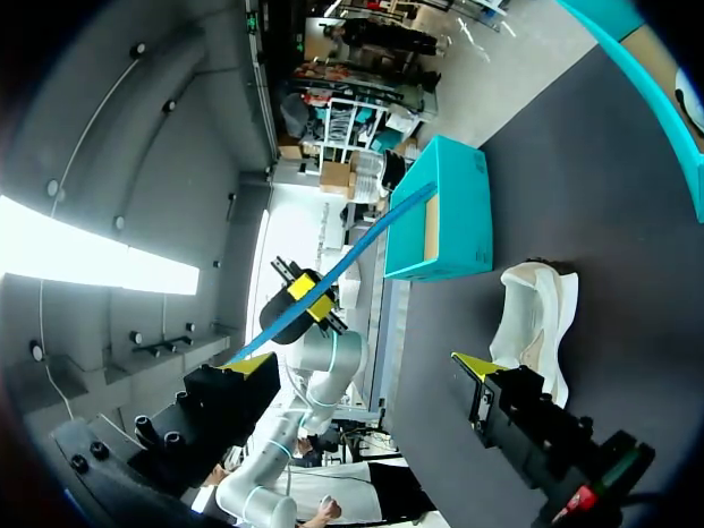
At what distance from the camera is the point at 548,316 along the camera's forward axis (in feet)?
0.682

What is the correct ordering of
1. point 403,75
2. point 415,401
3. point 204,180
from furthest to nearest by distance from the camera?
point 204,180 → point 403,75 → point 415,401

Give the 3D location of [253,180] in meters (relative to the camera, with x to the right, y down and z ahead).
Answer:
(-2.228, -1.872, 4.812)

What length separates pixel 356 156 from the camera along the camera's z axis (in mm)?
2796

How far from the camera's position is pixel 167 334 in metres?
2.671

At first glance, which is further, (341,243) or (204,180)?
(341,243)

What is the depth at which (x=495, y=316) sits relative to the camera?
0.403m

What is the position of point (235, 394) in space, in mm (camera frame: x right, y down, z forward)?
(-44, 47, 70)

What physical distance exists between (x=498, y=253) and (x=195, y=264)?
435.9 cm

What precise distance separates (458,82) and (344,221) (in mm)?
3353

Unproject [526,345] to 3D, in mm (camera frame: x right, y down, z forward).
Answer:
(265, 123, 276)

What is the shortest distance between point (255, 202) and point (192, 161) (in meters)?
2.099

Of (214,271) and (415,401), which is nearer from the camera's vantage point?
(415,401)

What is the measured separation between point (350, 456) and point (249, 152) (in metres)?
5.049

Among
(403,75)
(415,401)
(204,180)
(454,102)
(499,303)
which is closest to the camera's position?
(499,303)

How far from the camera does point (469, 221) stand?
0.438 meters

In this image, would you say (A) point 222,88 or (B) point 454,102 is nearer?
(B) point 454,102

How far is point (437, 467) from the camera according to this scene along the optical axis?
441mm

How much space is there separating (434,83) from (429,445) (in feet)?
12.666

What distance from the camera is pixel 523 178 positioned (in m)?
0.351

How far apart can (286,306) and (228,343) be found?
5045mm

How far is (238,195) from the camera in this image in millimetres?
4801

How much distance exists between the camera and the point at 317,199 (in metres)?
5.004
